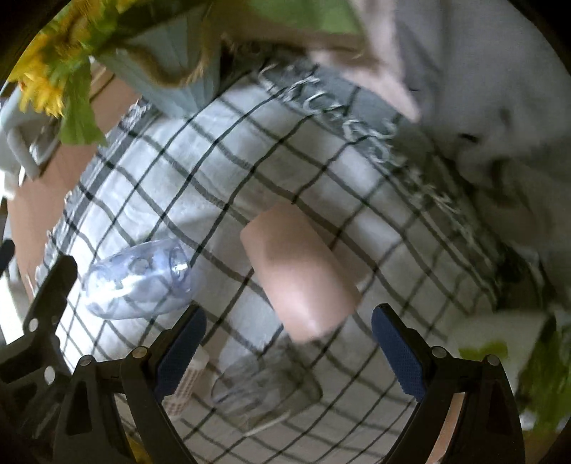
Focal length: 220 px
[request] Is the pink cup more than 15 in from where the picture was taken? (yes/no)
[reply] No.
